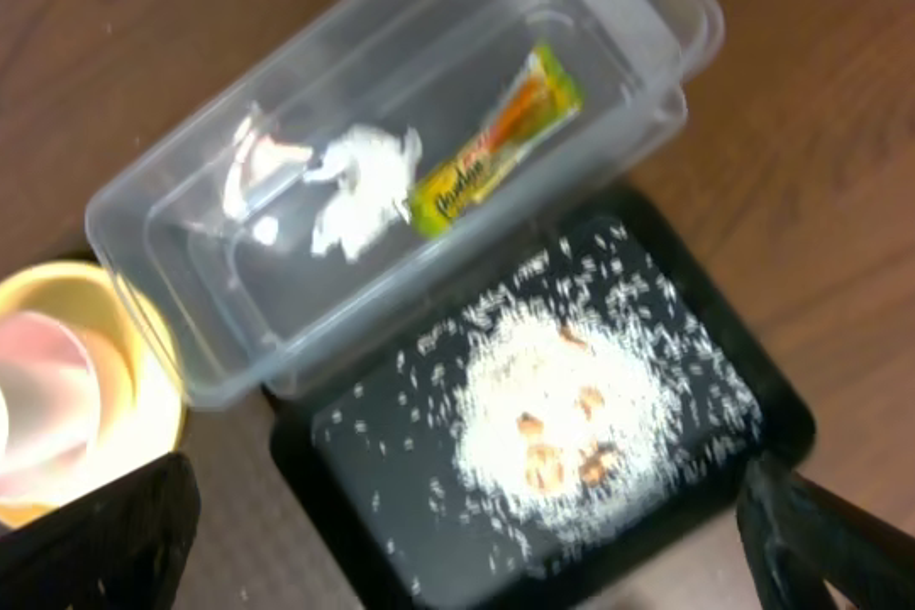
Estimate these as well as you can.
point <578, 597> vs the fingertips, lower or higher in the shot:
lower
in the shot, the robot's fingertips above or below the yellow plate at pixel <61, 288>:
below
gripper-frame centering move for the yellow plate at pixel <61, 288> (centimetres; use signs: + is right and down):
-28.7, 8.1
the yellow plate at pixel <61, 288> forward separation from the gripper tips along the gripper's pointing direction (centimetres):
28.5
